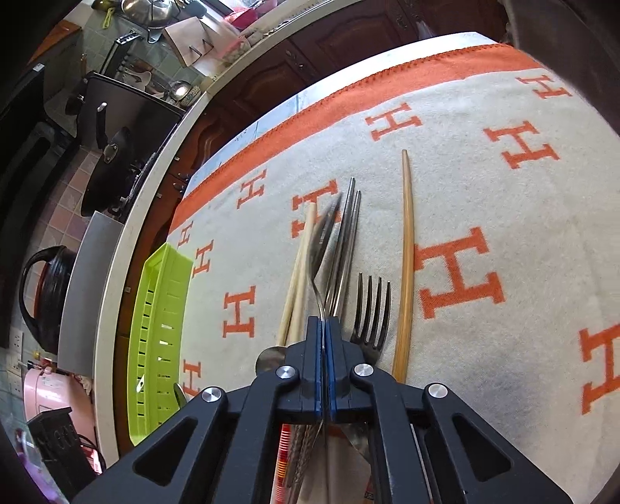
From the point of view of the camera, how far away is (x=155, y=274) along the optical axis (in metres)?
0.323

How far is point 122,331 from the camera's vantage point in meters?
0.330

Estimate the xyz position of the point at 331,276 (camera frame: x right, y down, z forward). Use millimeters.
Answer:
(7, 7, 149)

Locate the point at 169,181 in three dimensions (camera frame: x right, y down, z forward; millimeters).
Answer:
(-382, -212, 485)

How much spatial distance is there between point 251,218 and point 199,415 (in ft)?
0.686

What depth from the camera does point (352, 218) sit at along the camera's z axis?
16.1cm

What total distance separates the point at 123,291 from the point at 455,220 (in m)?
0.527

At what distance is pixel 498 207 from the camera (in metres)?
0.105

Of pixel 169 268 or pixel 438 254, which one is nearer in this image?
pixel 438 254

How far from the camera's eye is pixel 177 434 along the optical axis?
0.150 ft

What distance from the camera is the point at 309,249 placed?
16.7 centimetres

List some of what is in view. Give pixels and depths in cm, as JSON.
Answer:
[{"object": "single bamboo chopstick", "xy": [406, 248], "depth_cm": 12.9}, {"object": "fork", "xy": [370, 346], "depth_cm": 12.2}]

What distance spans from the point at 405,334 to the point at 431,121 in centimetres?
16.3

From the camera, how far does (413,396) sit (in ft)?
0.217

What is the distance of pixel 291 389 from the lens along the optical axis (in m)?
0.073

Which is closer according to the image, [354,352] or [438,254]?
[354,352]

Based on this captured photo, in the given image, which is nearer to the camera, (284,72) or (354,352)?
(354,352)

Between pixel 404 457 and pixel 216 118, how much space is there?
36.22 inches
